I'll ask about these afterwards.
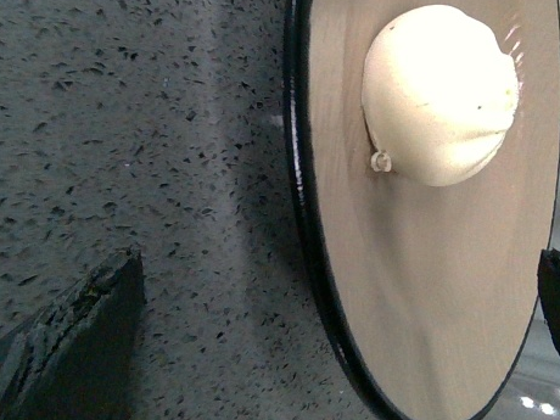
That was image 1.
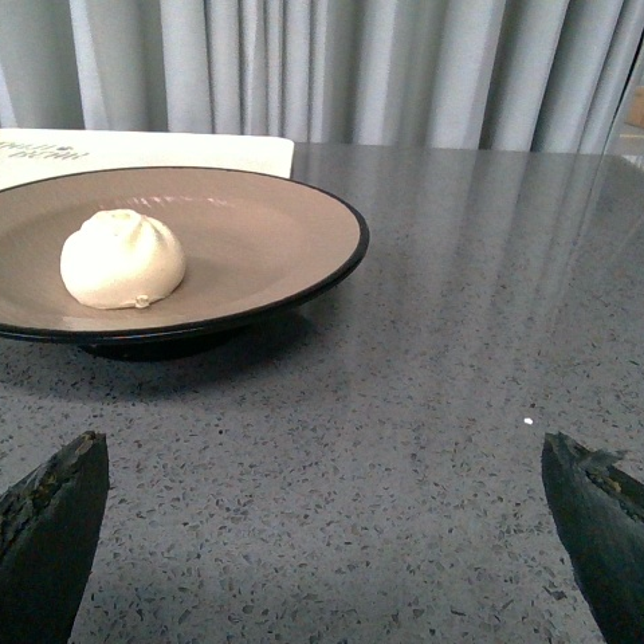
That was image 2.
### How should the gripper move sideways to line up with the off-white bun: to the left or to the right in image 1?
Right.

